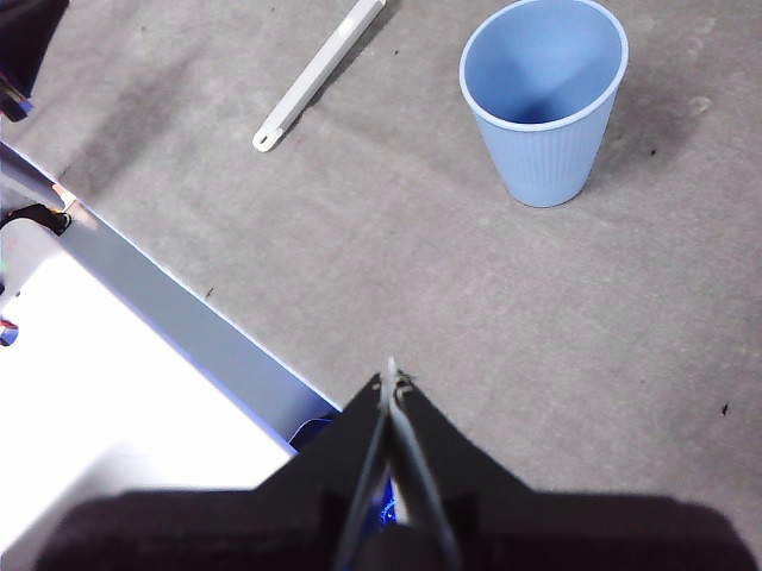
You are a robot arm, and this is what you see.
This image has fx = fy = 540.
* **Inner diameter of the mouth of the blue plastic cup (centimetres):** 7
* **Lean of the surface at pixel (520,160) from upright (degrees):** 9
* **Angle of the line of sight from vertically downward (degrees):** 26
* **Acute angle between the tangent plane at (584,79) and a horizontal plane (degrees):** 82
